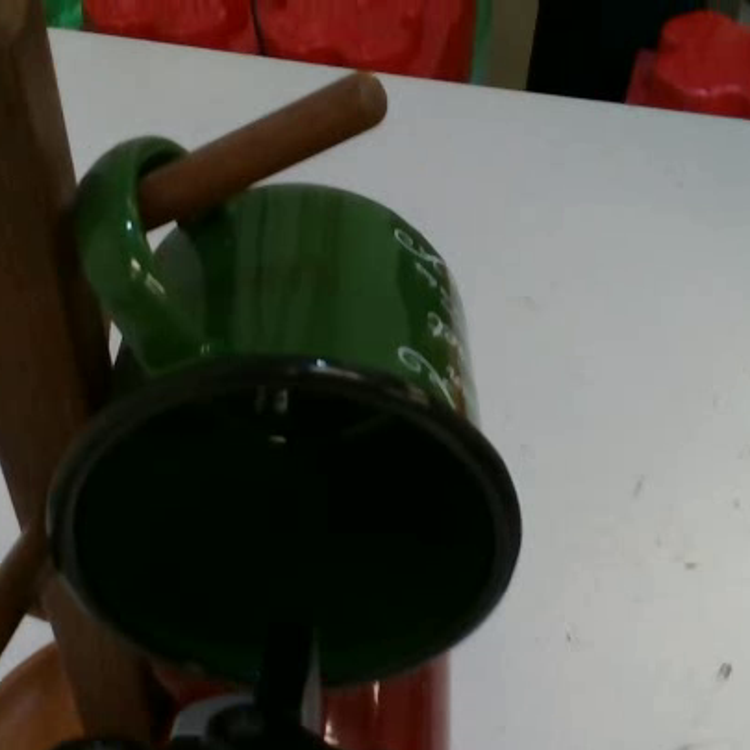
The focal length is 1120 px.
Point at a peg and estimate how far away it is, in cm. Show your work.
Position in the image: (256, 150)
Endpoints: (141, 209), (384, 89)
Apparent size = √((384 - 141)² + (209 - 89)²) = 271 px
Real size ≈ 4.6 cm
Distance from the camera = focal length · real size / apparent size = 1120 · 4.6 / 271 = 19.0 cm
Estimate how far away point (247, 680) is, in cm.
23.5
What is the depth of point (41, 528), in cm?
23.9
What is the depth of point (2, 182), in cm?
18.3
